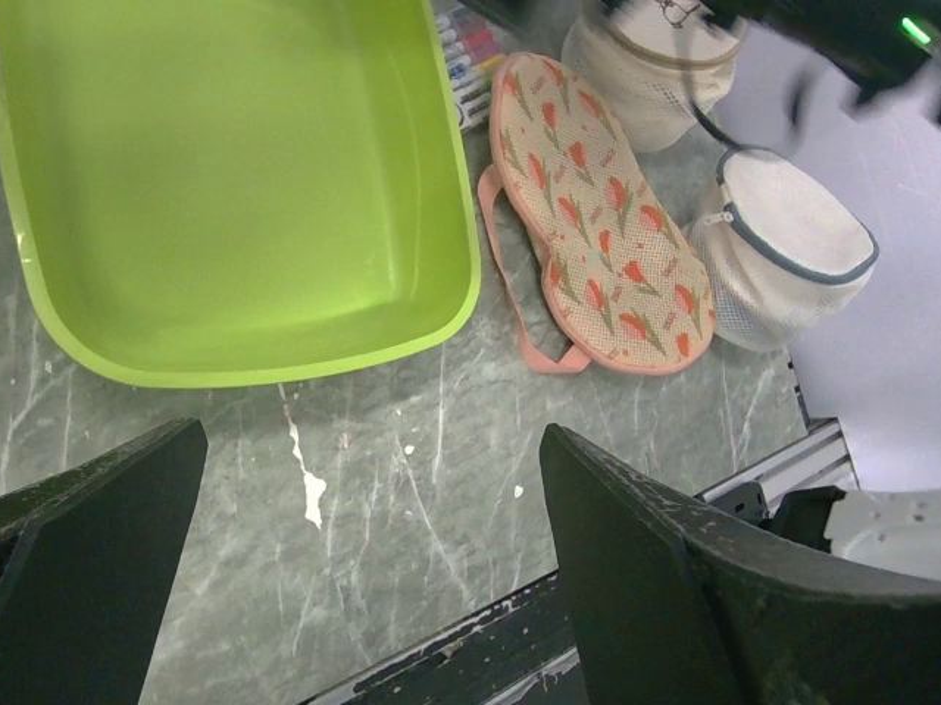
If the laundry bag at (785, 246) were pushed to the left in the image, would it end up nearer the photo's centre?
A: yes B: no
A
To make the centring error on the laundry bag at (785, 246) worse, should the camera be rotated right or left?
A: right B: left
B
